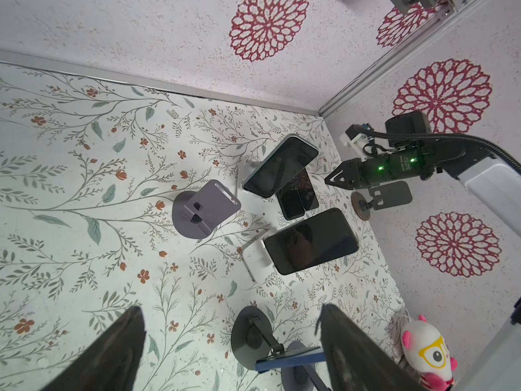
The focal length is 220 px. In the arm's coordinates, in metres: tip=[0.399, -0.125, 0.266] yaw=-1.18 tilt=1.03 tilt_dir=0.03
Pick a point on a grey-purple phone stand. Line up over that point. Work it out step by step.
Grey-purple phone stand: pixel (202, 208)
Where the gripper would land: (132, 315)
Gap right in the picture: about 0.066 m
Gap up in the picture: about 0.136 m
Picture right, in the arm's axes = (cos(yaw), sin(yaw)) = (cos(-1.18), sin(-1.18)) = (0.381, -0.925)
Picture up, in the arm's axes = (-sin(yaw), cos(yaw)) = (0.925, 0.381)
Move = gap right * picture right + gap up * picture up = 0.066 * (0.381, -0.925) + 0.136 * (0.925, 0.381) = (0.151, -0.009) m
Goal = tip + move = (0.399, -0.125) + (0.151, -0.009) = (0.550, -0.134) m
Distance to move = sqrt(0.151^2 + (-0.009)^2) = 0.151 m
Lined up already (within 0.02 m)? 0.151 >= 0.02, so no
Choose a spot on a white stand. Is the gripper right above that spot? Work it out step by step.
White stand: pixel (257, 259)
Where the gripper would land: (132, 315)
Gap right in the picture: about 0.207 m
Gap up in the picture: about 0.086 m
Picture right, in the arm's axes = (cos(yaw), sin(yaw)) = (cos(-1.18), sin(-1.18)) = (0.381, -0.925)
Picture up, in the arm's axes = (-sin(yaw), cos(yaw)) = (0.925, 0.381)
Move = gap right * picture right + gap up * picture up = 0.207 * (0.381, -0.925) + 0.086 * (0.925, 0.381) = (0.158, -0.159) m
Goal = tip + move = (0.399, -0.125) + (0.158, -0.159) = (0.557, -0.284) m
Distance to move = sqrt(0.158^2 + (-0.159)^2) = 0.224 m
Lined up (within 0.02 m)? 0.224 >= 0.02, so no
